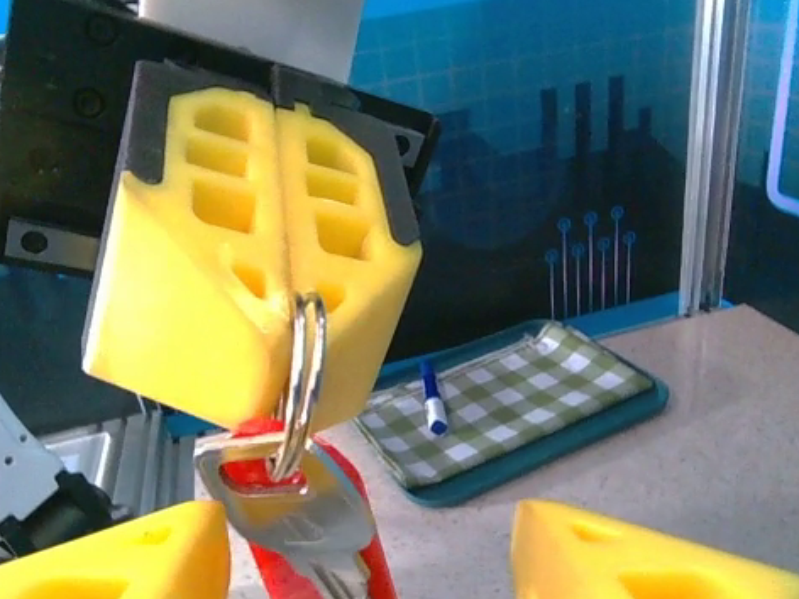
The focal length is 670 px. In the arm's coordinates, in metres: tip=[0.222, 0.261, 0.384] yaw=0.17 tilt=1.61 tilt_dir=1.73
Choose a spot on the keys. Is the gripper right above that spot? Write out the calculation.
Keys: at (298, 515)
Going straight down, the gripper lands at: (369, 533)
Gap right in the image ~ -0.008 m
Gap up in the image ~ -0.002 m
Image right, in the arm's axes = (cos(yaw), sin(yaw)) = (cos(0.17), sin(0.17)) = (0.986, 0.169)
Image up, in the arm's axes = (-sin(yaw), cos(yaw)) = (-0.169, 0.986)
Move = gap right * image right + gap up * image up = -0.008 * (0.986, 0.169) + (-0.002) * (-0.169, 0.986) = (-0.008, -0.003) m
New position = tip + move = (0.222, 0.261) + (-0.008, -0.003) = (0.214, 0.258) m
Distance to move = sqrt((-0.008)**2 + (-0.003)**2) = 0.009 m
Lined up (within 0.02 m)? 0.009 < 0.02, so yes
